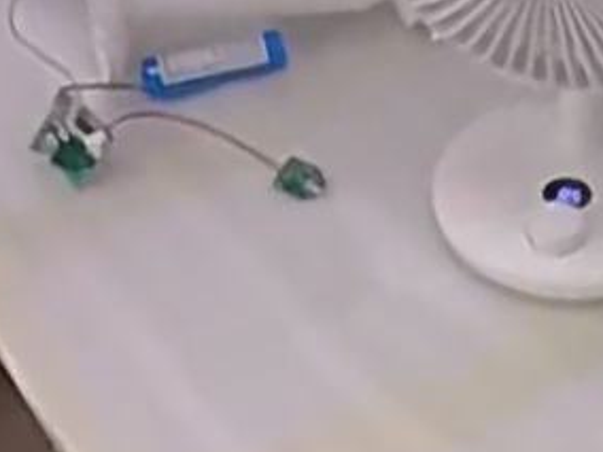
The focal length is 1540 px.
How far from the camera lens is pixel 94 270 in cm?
65.8

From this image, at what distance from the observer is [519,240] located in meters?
0.595

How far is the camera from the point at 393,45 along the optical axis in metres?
0.711

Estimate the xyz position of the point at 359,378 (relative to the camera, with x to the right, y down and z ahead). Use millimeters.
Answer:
(23, 59, 594)

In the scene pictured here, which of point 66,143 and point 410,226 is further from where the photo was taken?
point 66,143

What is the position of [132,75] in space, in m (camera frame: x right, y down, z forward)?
(-0.078, -0.070, 0.719)

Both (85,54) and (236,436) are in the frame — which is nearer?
(236,436)

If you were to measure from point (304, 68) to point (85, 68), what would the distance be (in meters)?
0.101

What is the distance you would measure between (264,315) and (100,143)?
0.120m

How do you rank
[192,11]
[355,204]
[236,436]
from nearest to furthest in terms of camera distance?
[236,436] < [355,204] < [192,11]

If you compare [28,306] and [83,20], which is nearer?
[28,306]

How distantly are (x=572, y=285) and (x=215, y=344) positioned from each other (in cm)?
14.2

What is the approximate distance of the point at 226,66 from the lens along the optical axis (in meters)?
0.723

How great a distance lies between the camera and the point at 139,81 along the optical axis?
28.37 inches

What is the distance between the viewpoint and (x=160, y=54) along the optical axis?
71.5 centimetres

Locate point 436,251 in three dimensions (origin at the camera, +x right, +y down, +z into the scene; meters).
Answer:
(0.054, 0.010, 0.612)

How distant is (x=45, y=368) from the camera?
2.083 feet

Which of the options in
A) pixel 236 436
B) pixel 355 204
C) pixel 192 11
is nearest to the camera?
pixel 236 436

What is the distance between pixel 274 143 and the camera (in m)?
0.692

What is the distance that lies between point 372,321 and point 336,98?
13.7cm

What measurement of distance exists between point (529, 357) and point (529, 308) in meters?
0.019

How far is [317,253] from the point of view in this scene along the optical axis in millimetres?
638

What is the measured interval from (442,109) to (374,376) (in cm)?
13.3
